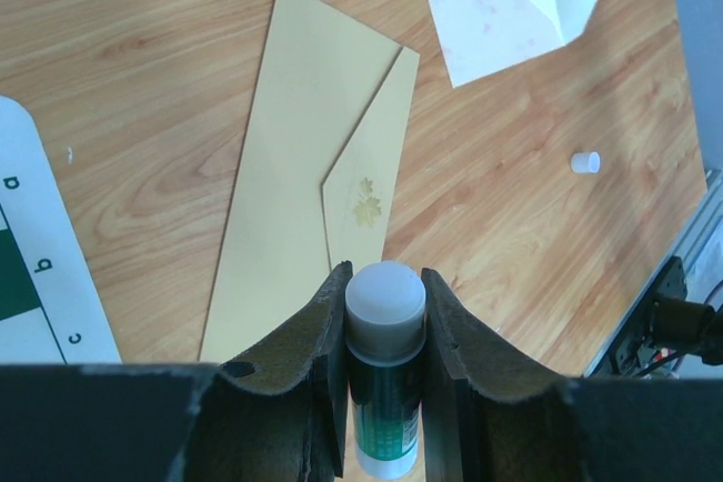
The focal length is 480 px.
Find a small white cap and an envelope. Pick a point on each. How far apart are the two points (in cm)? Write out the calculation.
Small white cap: at (385, 293), depth ≈ 10.7 cm
Envelope: at (323, 142), depth ≈ 29.9 cm
Offset across the image ≈ 7.7 cm
Depth offset = 29.9 - 10.7 = 19.2 cm
Distance = √(offset across the image² + depth offset²) = √(7.7² + 19.2²) = 20.7 cm
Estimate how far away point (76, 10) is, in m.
0.215
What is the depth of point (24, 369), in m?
0.034
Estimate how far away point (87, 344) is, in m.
0.225
